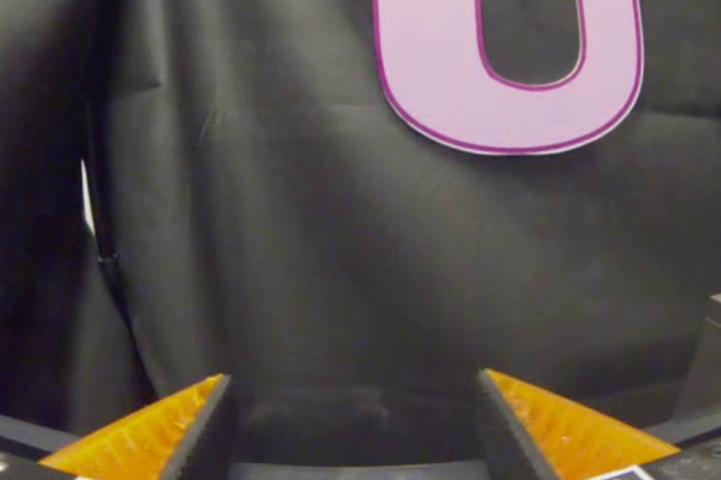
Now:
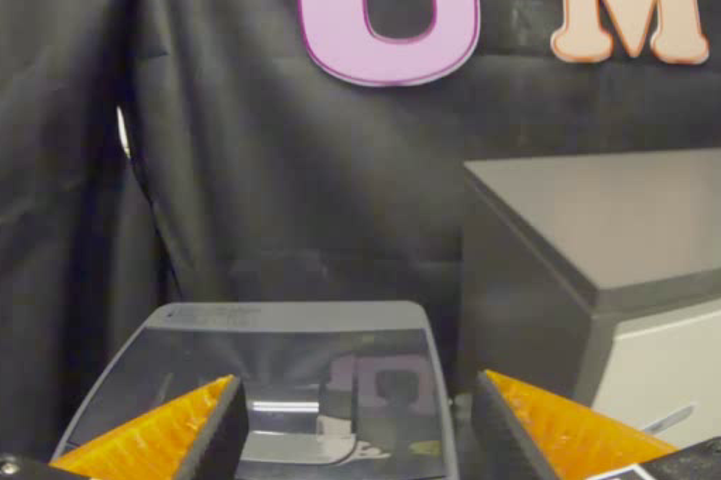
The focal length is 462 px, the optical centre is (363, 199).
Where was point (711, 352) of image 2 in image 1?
out of view
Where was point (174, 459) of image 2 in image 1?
on the gripper
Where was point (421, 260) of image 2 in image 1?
hidden
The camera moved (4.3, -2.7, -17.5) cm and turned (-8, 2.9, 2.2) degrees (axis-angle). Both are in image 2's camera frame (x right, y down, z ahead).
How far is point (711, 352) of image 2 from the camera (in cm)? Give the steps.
Match in image 1: out of view, so can't triangulate
Estimated depth ≈ 21.3 cm
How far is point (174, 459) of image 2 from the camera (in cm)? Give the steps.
Match in image 1: it moves with the camera, so can't triangulate
Estimated depth ≈ 8.7 cm
